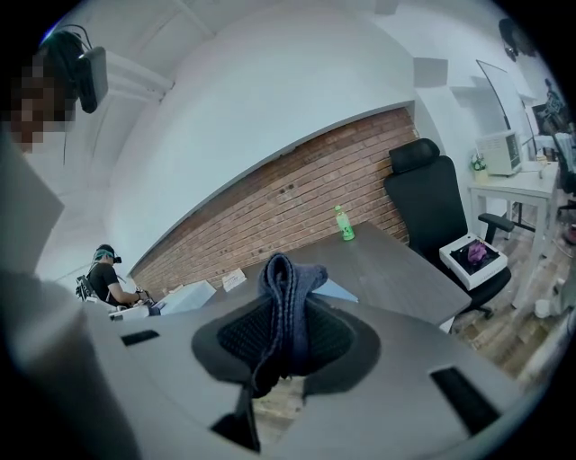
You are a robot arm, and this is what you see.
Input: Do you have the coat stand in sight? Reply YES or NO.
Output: NO.
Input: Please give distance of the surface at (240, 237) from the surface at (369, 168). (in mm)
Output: Approximately 1108 millimeters.
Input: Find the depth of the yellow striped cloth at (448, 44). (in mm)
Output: I can't answer that: there isn't a yellow striped cloth in the photo.
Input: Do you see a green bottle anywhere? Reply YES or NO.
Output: YES.
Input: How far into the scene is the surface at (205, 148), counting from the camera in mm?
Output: Approximately 808 millimeters.
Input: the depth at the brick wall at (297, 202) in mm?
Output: Approximately 937 millimeters.
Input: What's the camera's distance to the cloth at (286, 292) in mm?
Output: Approximately 91 millimeters.
